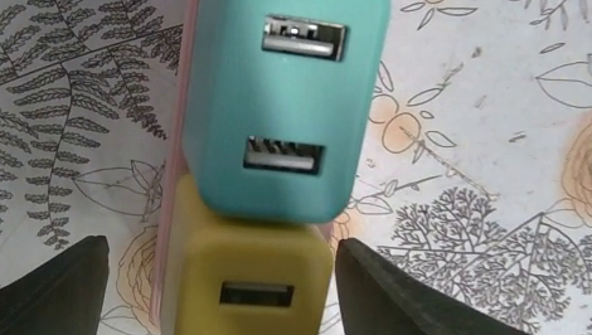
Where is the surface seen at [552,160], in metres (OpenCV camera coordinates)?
(0.082, -0.002, 0.185)

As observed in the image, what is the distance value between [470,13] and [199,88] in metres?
0.109

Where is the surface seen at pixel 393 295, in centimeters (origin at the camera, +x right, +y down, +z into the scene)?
(1.8, 2.4, 10.3)

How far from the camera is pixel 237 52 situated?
0.254ft

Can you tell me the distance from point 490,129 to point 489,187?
0.019m

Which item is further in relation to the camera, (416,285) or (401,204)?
(401,204)

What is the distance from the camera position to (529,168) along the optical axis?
183mm

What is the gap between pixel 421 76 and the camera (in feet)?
0.543

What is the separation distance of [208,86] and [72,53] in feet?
0.257

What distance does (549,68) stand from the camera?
17.5 cm

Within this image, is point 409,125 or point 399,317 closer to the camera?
point 399,317

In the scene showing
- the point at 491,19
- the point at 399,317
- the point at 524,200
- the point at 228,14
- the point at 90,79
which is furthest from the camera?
the point at 524,200

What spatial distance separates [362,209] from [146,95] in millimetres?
74

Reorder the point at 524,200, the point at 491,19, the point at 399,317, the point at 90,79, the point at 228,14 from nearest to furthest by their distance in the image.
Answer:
1. the point at 228,14
2. the point at 399,317
3. the point at 90,79
4. the point at 491,19
5. the point at 524,200

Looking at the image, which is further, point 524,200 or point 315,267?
point 524,200

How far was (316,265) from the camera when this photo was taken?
9.0 centimetres

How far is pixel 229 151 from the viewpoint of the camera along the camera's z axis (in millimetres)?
81

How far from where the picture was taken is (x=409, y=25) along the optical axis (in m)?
0.160

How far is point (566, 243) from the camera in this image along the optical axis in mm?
195

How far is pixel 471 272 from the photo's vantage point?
0.189 m

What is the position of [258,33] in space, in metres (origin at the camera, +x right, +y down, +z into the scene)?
(-0.005, -0.019, 0.077)

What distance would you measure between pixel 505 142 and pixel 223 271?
122 millimetres

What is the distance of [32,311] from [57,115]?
0.228ft
